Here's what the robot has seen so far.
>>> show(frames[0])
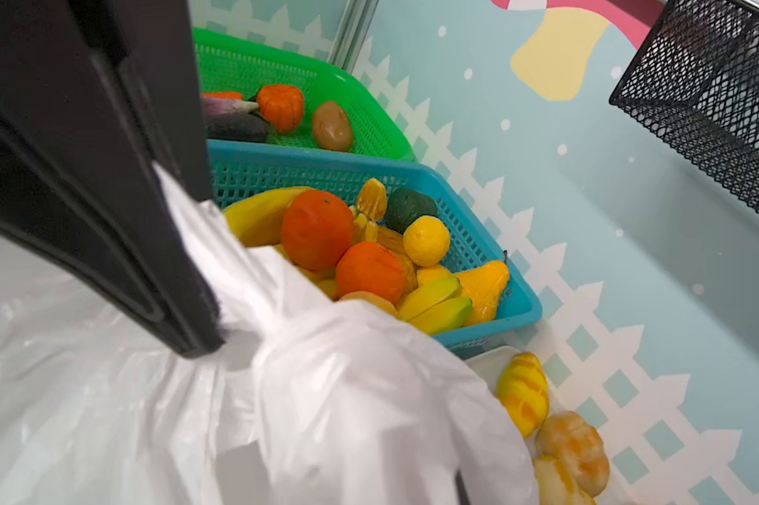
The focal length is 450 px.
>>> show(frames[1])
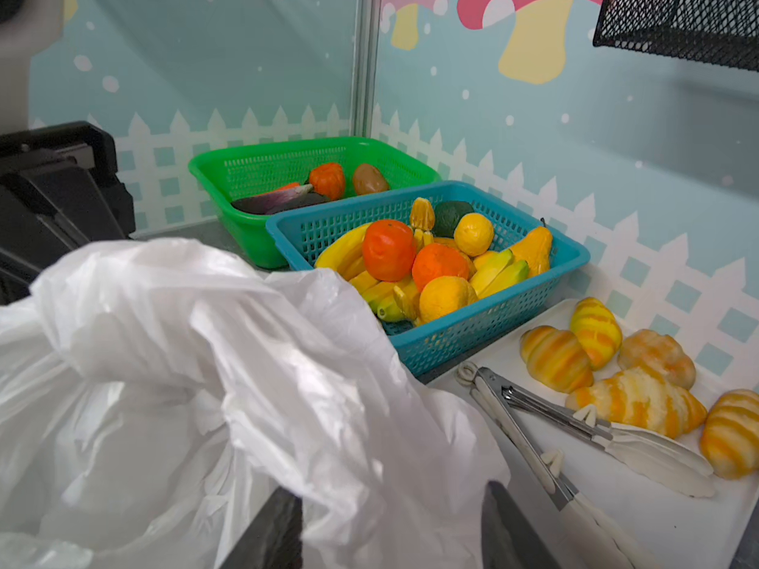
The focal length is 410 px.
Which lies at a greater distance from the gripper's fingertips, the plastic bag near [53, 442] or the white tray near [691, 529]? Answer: white tray
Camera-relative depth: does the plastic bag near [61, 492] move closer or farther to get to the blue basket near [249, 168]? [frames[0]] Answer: farther
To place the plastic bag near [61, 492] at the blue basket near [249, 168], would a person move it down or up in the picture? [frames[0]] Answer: up
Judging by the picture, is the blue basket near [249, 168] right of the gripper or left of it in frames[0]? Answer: left
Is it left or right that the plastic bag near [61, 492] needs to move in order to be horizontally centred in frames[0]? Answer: right
